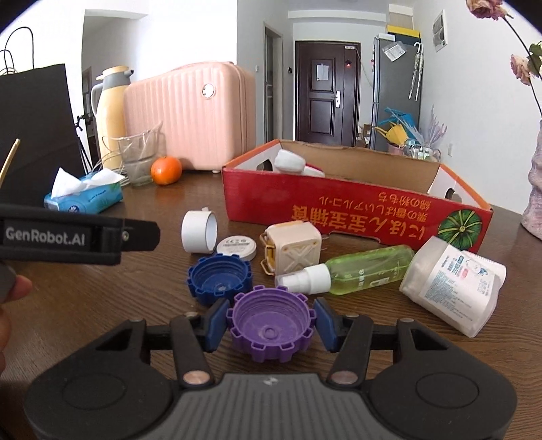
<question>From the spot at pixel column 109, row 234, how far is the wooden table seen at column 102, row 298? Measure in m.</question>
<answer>0.154 metres</answer>
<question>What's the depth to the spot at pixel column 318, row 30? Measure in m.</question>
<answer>3.214 metres</answer>
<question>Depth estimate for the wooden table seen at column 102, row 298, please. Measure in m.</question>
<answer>0.199 metres</answer>
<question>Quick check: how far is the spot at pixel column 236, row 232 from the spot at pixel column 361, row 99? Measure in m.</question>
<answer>4.582 metres</answer>
